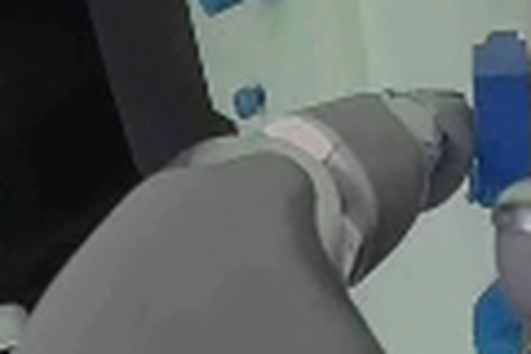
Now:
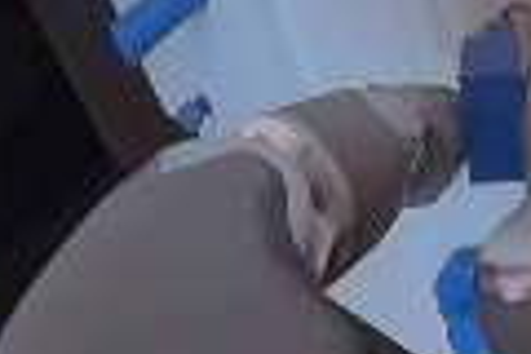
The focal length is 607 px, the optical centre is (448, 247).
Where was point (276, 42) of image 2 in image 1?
[354, 33]
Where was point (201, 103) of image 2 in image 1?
[256, 92]
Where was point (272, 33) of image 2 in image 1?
[352, 23]
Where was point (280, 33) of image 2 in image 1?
[360, 26]
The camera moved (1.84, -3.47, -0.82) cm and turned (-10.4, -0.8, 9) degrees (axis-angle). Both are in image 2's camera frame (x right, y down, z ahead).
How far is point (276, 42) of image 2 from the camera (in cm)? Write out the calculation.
Same point in image 1: (354, 33)
Lens distortion: too large to triangulate
Depth ≈ 20.8 cm
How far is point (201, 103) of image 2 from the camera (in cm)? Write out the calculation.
Same point in image 1: (256, 92)
Lens distortion: too large to triangulate
Depth ≈ 25.5 cm
